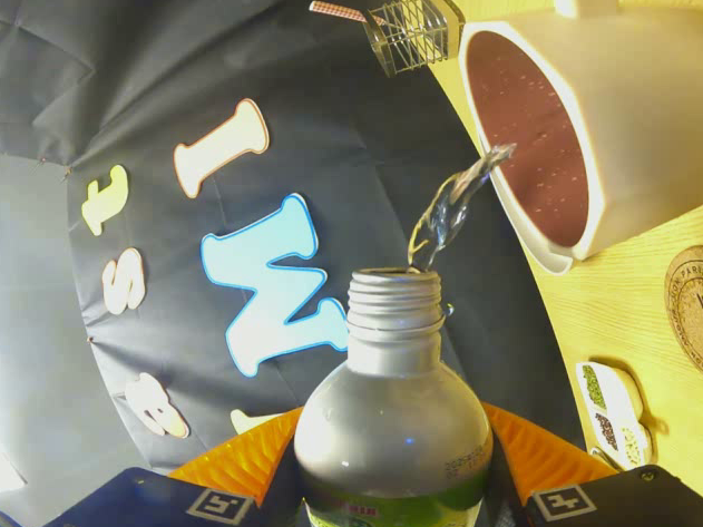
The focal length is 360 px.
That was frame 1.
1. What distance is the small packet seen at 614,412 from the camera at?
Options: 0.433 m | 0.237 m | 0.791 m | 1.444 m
0.237 m
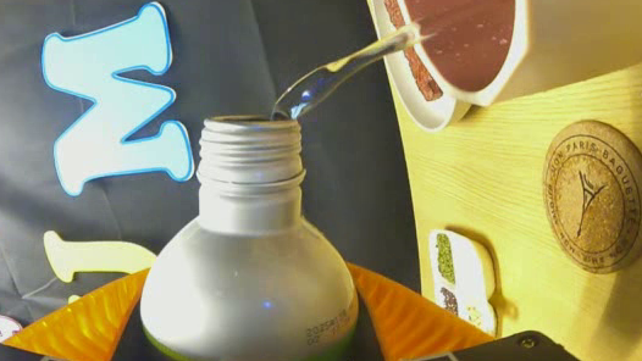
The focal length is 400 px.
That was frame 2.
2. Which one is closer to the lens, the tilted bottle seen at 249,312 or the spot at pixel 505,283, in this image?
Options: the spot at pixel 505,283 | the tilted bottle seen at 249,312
the tilted bottle seen at 249,312
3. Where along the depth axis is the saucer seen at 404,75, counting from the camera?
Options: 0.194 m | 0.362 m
0.362 m
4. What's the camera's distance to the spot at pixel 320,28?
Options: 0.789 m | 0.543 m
0.543 m
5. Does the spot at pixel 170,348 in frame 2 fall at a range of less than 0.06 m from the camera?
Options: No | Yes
No
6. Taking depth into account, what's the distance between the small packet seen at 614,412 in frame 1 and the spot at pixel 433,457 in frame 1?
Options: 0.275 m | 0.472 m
0.275 m
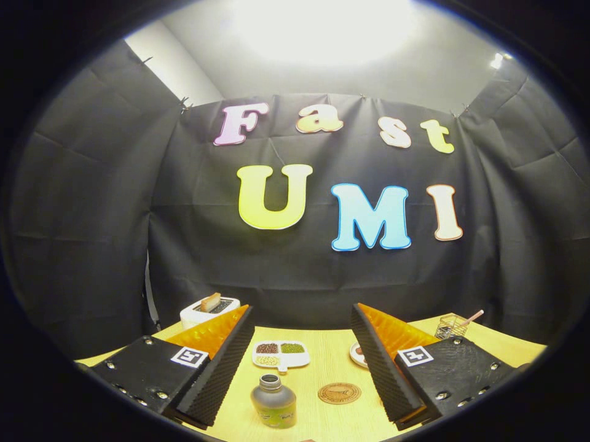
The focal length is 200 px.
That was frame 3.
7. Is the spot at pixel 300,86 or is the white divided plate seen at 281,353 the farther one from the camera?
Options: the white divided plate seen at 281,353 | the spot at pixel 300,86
the spot at pixel 300,86
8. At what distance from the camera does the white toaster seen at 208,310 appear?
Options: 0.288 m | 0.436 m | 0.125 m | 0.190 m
0.436 m
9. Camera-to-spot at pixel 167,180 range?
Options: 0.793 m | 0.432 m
0.793 m
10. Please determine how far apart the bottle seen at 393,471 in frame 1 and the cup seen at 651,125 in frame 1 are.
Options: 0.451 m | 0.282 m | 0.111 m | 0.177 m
0.111 m
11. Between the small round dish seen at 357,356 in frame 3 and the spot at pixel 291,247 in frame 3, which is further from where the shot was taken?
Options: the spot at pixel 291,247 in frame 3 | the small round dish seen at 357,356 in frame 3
the spot at pixel 291,247 in frame 3
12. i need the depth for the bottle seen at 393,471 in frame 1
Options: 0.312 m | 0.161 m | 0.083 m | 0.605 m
0.083 m
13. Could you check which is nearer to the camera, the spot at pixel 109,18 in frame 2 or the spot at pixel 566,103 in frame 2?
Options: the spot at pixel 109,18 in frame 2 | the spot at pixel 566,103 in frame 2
the spot at pixel 566,103 in frame 2
